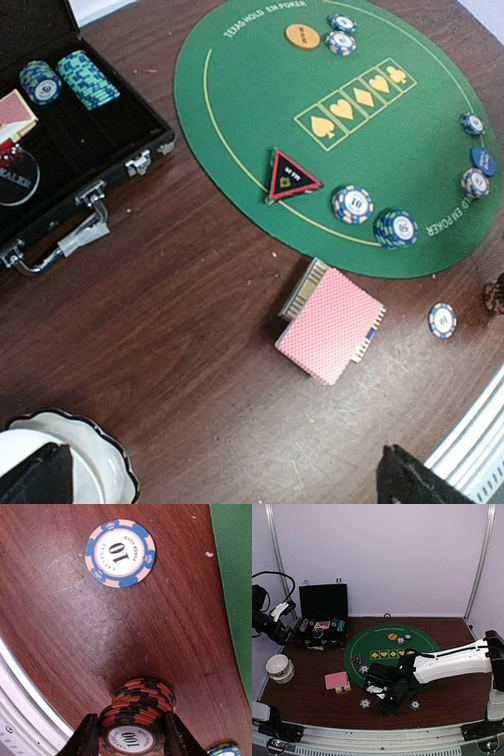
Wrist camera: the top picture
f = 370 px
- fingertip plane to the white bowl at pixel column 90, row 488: 9cm
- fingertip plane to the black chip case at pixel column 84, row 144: 31cm
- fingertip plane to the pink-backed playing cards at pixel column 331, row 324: 22cm
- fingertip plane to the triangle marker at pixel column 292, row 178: 32cm
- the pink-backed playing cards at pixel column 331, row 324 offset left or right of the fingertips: 10cm right
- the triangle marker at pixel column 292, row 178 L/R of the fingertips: right
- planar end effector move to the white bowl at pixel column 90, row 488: 10cm left and 16cm down
